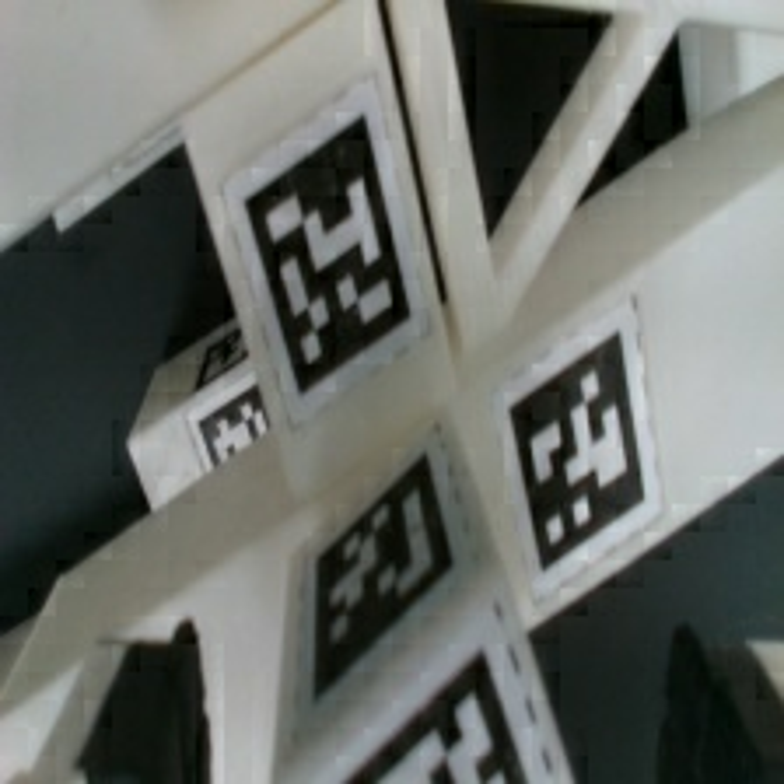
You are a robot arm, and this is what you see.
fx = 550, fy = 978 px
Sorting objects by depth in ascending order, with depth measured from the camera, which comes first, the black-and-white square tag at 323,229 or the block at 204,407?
the black-and-white square tag

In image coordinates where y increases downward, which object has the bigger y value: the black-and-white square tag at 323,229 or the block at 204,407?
the block

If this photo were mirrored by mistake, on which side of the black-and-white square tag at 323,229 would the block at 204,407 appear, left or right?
right

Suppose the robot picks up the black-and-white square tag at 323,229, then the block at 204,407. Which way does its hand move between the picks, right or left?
left

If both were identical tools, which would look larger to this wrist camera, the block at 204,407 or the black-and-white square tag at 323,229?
the black-and-white square tag

